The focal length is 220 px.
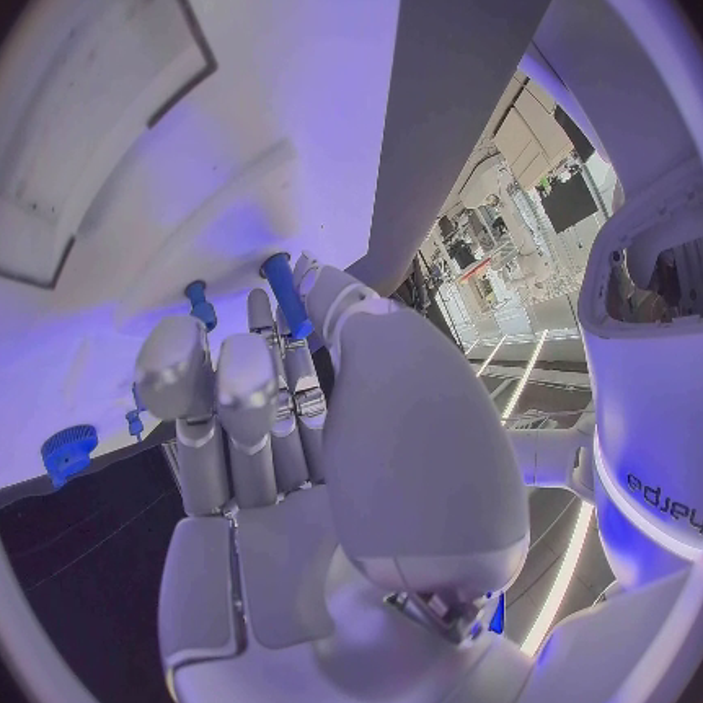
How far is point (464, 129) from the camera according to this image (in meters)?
0.129

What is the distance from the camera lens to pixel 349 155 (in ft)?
0.317

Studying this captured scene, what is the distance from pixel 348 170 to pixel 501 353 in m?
4.950

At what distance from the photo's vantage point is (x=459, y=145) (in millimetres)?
147

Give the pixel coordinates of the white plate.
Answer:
(113, 108)

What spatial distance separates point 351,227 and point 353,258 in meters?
0.055

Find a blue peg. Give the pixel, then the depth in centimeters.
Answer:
[284,296], 12.2 centimeters

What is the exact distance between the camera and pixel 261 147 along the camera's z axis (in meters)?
0.064

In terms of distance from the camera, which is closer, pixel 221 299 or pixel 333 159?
pixel 333 159

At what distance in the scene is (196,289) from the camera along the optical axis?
3.64 inches

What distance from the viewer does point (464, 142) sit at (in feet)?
0.477

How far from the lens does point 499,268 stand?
269.7cm

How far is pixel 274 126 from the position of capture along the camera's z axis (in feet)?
0.198

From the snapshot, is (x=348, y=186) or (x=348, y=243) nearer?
(x=348, y=186)

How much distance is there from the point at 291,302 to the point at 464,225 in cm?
362.1

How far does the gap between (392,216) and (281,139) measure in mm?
149

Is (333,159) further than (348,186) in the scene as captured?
No

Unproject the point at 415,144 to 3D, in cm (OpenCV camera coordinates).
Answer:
(4.2, -10.9, 11.7)

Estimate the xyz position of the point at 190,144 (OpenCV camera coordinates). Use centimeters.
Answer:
(-4.9, -5.0, 4.4)
